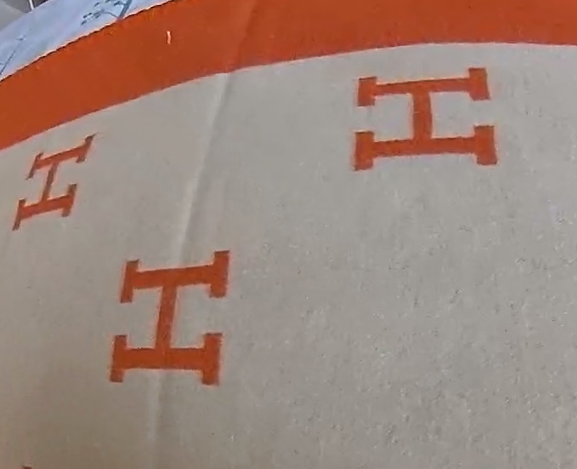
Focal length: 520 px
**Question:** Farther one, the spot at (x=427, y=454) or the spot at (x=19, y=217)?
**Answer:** The spot at (x=19, y=217)

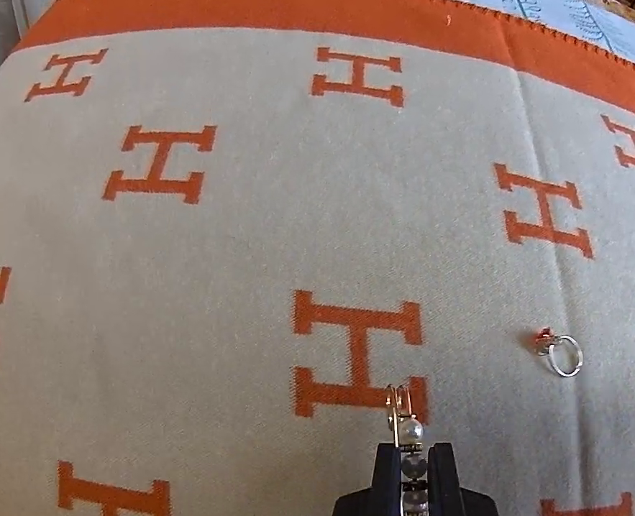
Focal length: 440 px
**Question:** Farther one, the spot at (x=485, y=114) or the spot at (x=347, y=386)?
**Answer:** The spot at (x=485, y=114)

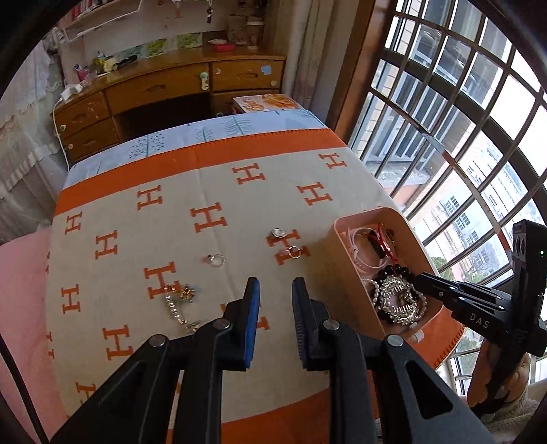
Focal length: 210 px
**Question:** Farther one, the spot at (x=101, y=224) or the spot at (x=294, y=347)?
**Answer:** The spot at (x=101, y=224)

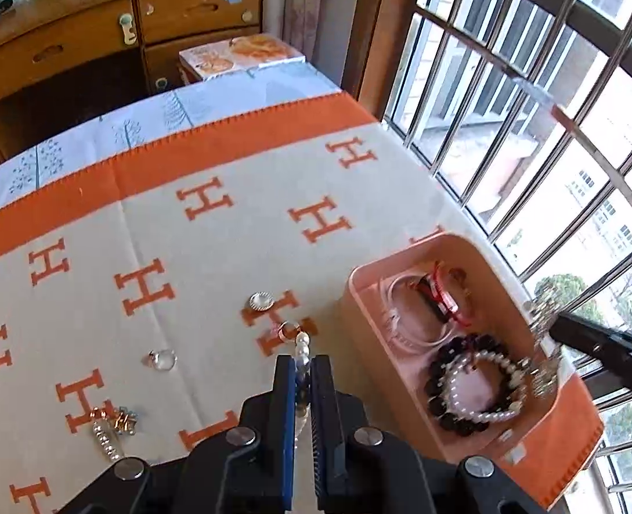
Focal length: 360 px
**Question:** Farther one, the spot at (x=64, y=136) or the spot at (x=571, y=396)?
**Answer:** The spot at (x=64, y=136)

